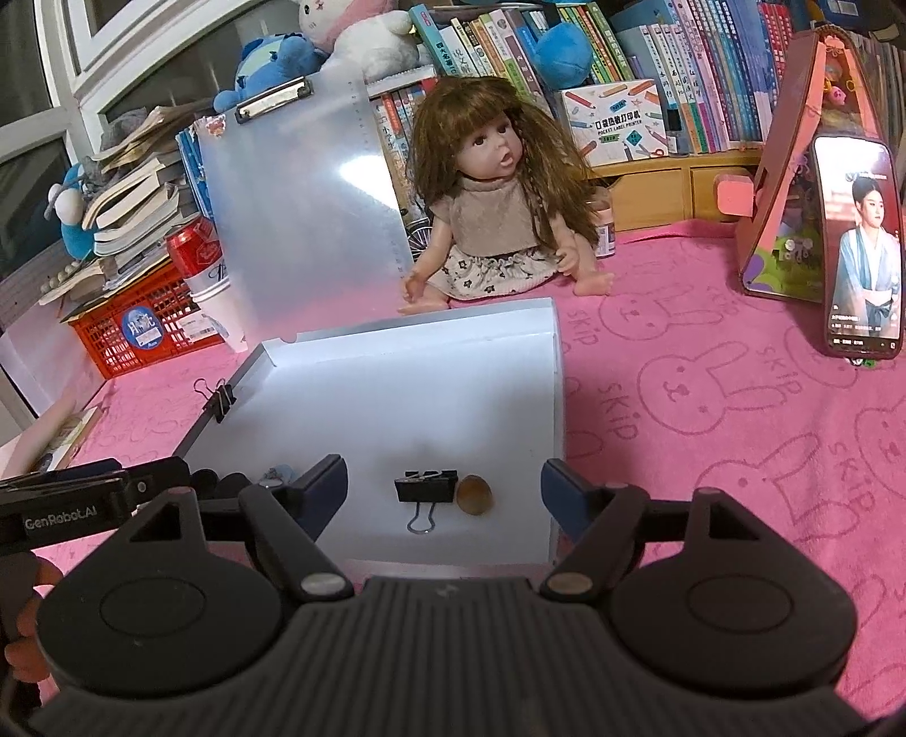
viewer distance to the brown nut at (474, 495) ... 22.1 cm
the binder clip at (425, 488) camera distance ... 23.5 cm
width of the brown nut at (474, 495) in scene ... 2.0 cm
